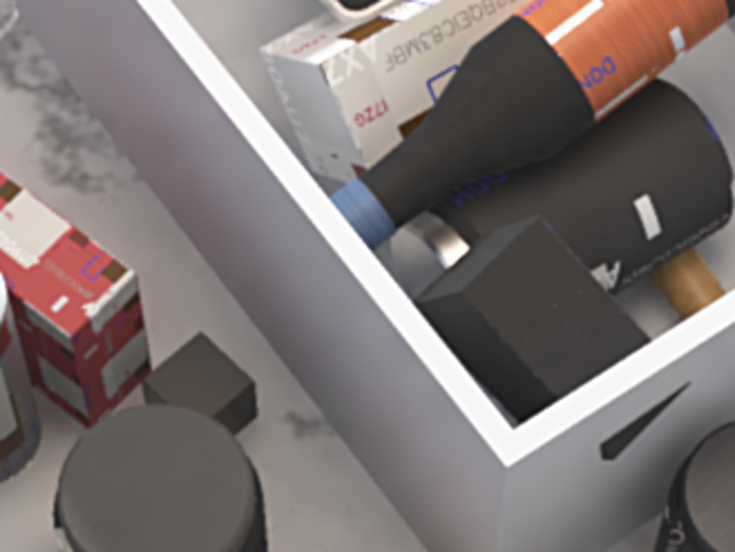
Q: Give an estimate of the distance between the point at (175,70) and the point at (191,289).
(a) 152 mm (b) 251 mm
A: a
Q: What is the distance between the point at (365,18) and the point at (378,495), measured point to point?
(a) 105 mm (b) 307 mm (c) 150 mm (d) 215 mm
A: d
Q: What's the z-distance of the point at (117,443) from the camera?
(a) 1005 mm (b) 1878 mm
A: a
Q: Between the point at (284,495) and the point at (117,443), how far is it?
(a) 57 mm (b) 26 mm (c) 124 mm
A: c
